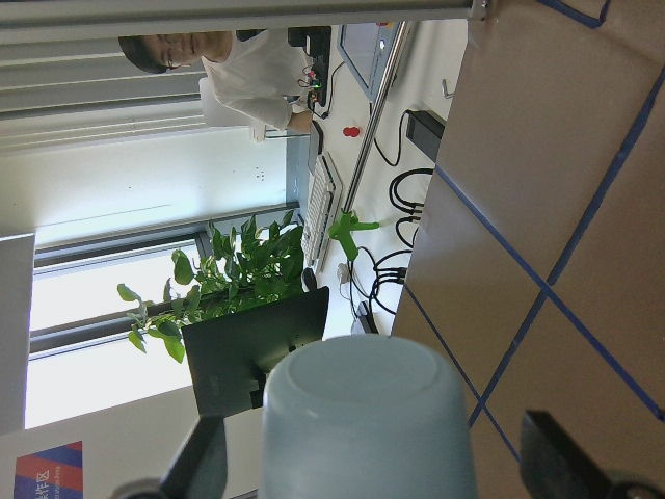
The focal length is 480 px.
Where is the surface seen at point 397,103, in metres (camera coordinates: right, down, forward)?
(0.114, -0.266, 0.879)

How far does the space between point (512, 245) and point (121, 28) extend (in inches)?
17.52

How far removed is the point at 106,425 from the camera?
2.425m

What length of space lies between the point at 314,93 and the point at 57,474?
7.070 feet

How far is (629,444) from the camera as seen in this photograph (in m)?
0.454

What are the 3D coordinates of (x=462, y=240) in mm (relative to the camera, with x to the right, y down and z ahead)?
(171, -12, 646)

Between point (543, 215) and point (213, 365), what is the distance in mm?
794

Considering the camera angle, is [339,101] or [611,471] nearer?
[611,471]

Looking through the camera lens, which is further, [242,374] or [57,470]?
[57,470]

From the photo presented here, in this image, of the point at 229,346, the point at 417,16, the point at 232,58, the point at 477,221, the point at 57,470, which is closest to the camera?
the point at 417,16

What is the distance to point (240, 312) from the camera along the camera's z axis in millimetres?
969

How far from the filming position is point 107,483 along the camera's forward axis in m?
2.239

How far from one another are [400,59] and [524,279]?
445 millimetres

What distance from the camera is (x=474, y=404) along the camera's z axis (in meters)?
0.700

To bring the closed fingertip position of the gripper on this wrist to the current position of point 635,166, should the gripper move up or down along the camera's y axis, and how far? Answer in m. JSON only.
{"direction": "up", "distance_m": 0.125}

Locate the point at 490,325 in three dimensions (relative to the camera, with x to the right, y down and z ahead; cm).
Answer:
(20.2, 9.8, 62.4)

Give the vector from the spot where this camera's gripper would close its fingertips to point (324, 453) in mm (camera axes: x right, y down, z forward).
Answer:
(-14, -8, -43)

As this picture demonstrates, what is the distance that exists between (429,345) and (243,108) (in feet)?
3.532

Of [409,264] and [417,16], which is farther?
[409,264]

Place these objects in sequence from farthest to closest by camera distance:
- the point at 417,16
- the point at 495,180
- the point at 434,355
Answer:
1. the point at 495,180
2. the point at 417,16
3. the point at 434,355

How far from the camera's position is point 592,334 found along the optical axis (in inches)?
18.49

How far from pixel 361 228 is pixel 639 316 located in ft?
2.185

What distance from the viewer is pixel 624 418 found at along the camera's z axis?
45.3 cm

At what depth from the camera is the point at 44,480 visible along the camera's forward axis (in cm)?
220.9

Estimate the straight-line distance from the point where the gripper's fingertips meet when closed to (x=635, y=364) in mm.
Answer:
376

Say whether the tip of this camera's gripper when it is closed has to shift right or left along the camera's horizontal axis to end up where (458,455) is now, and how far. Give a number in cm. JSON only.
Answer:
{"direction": "right", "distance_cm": 2.0}

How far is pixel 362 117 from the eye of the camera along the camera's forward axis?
1030 mm
